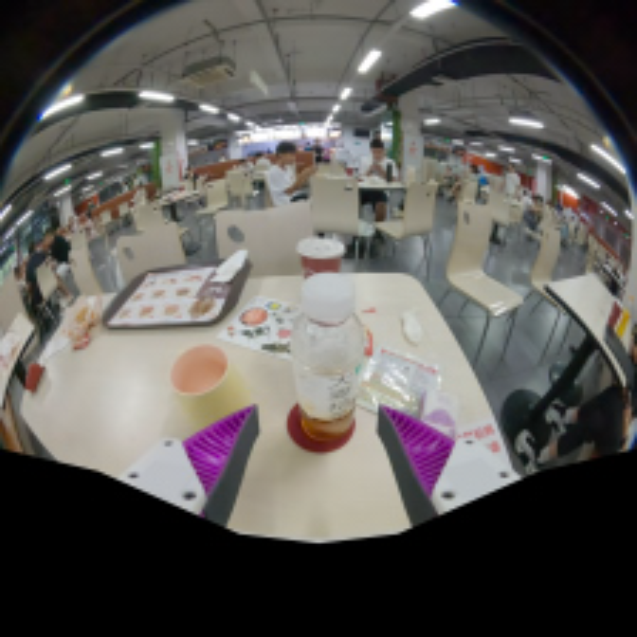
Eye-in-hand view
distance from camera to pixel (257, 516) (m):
0.21
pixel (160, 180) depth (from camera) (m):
5.41
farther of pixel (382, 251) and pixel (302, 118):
pixel (302, 118)
